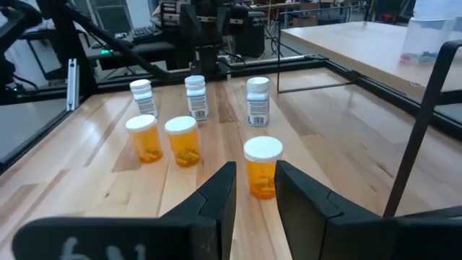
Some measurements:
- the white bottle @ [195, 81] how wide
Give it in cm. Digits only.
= 3.9
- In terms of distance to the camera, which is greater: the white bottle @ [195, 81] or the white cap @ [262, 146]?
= white bottle
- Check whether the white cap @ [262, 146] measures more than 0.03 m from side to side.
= yes
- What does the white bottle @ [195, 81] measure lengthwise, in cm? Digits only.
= 9.2
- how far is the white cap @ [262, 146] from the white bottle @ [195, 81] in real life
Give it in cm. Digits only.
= 24.7
